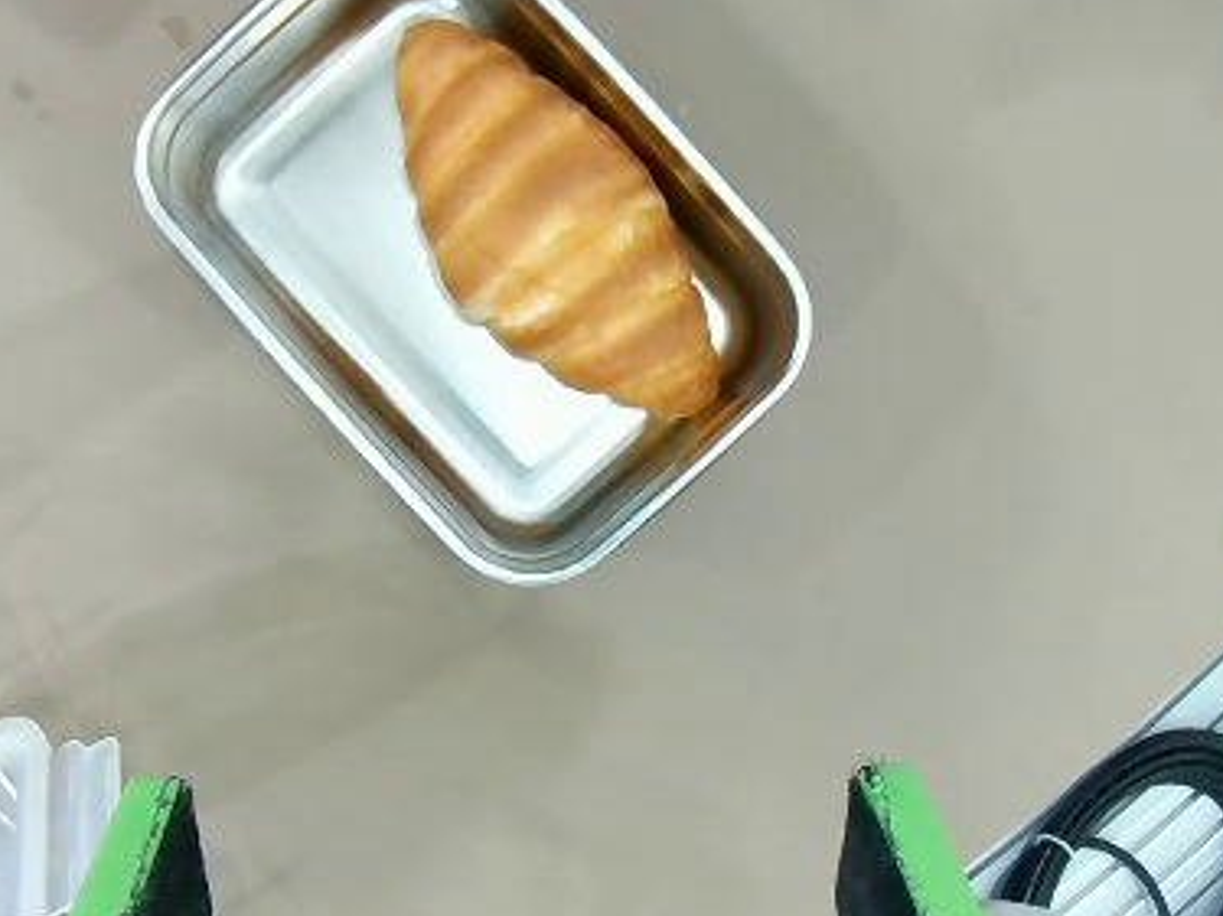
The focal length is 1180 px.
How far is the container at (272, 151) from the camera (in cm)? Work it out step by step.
Physical size ≈ 13.1 cm
Opposite edges: (308, 392), (641, 90)
Size in pixels = √((641 - 308)² + (392 - 90)²) = 450 px
Depth = focal length × physical size / size in pixels = 1180 × 13.1 / 450 = 34.4 cm
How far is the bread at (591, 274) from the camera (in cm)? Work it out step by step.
Physical size ≈ 13.7 cm
Opposite edges: (399, 82), (712, 396)
Size in pixels = √((712 - 399)² + (396 - 82)²) = 443 px
Depth = focal length × physical size / size in pixels = 1180 × 13.7 / 443 = 36.5 cm
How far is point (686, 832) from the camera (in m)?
0.398
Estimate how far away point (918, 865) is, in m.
0.109
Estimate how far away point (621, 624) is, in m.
0.391
